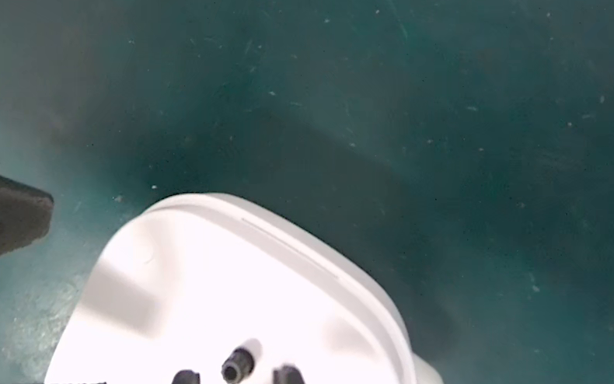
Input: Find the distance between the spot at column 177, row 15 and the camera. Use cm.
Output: The camera is 17 centimetres from the spot at column 177, row 15.
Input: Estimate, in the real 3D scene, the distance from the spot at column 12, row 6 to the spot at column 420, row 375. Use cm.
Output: Just about 19 centimetres.
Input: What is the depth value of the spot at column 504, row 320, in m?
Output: Roughly 0.16 metres from the viewpoint.
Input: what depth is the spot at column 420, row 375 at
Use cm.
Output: It's 16 centimetres away.
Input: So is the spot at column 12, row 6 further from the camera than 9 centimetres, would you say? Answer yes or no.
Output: yes
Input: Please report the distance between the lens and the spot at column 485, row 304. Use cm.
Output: It's 17 centimetres away.
